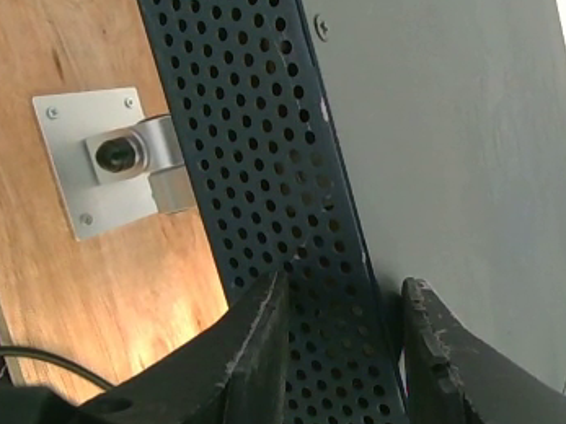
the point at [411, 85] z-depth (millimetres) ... 177
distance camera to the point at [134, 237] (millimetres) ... 493
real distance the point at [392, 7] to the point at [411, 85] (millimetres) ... 22
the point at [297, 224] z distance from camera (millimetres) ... 142
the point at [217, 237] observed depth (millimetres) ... 154
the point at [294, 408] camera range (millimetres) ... 161
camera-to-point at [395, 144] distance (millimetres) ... 160
